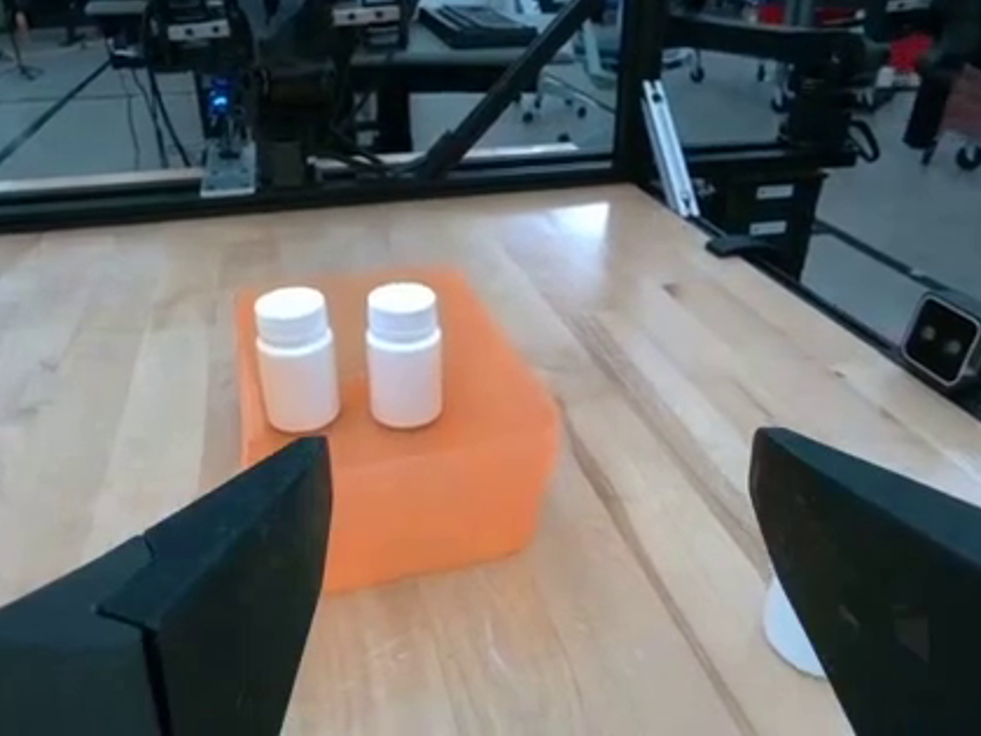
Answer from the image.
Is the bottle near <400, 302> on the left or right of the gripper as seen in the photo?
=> Left.
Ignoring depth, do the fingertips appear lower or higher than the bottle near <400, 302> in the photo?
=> Lower.
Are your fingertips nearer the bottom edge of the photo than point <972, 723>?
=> No.
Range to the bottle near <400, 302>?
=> 0.384 m.
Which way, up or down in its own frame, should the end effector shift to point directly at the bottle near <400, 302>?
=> Down.
